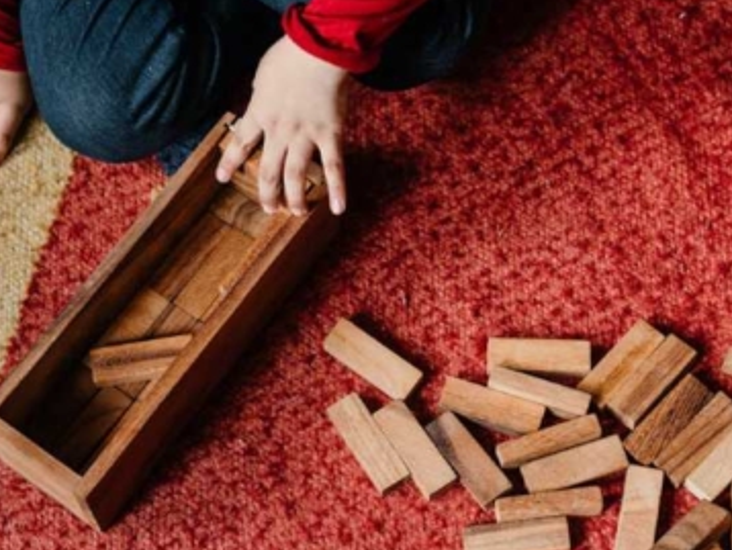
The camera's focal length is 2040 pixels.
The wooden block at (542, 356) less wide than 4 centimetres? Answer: yes
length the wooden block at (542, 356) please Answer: about 7 centimetres
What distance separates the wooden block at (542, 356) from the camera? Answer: about 136 centimetres
